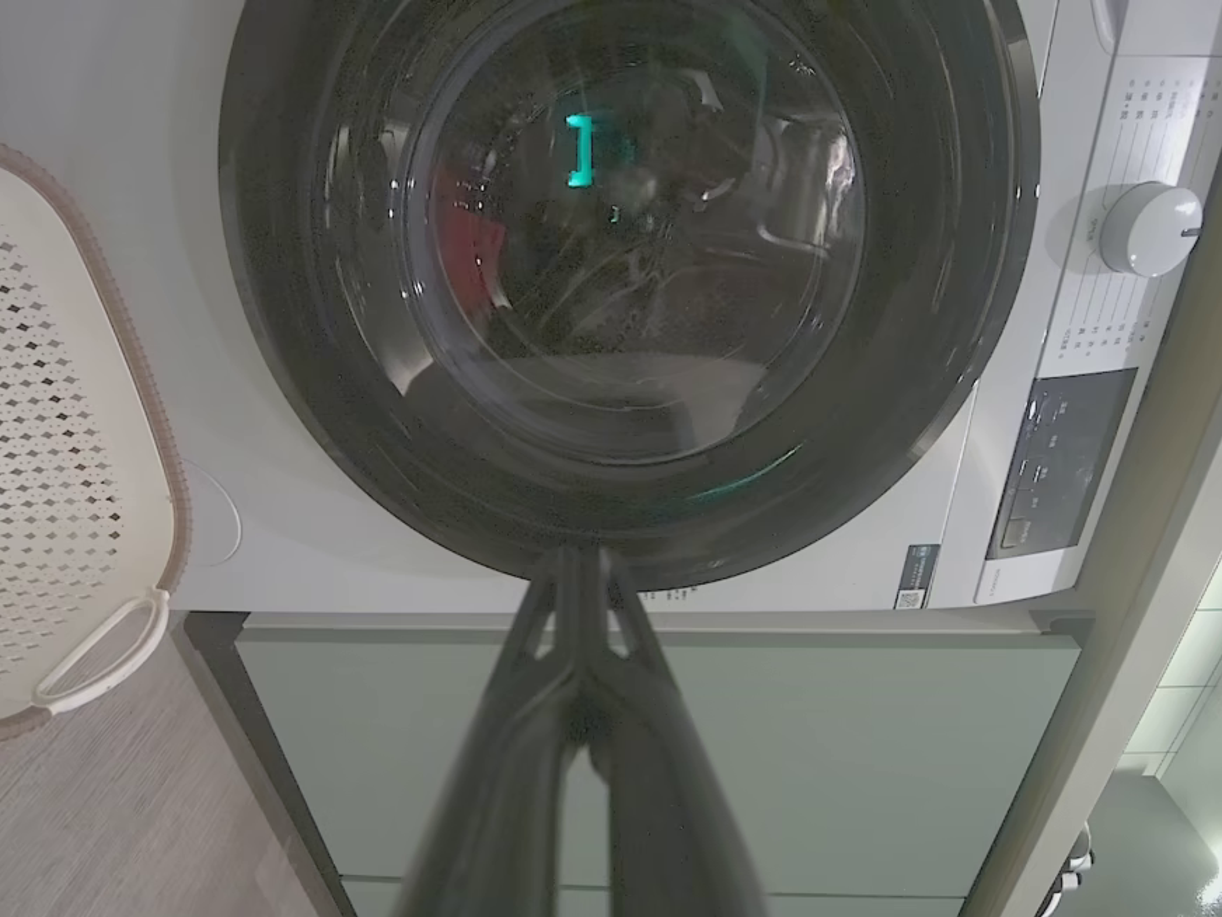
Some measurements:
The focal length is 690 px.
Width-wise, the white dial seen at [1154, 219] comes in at 5.8 cm.
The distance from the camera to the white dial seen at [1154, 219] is 41.5 cm.
